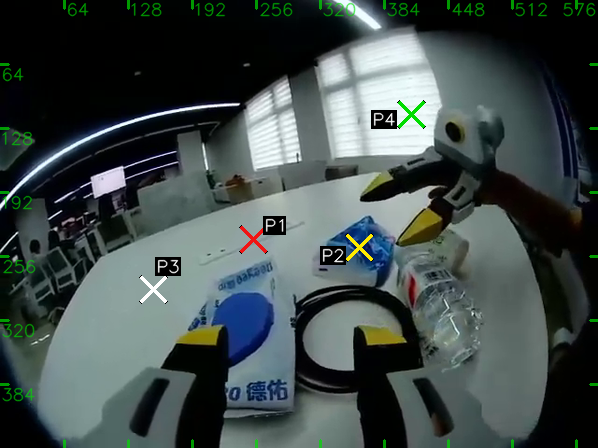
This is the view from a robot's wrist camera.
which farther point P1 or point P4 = point P4
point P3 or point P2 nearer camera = point P2
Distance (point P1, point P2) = 0.287 m
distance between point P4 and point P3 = 2.562 m
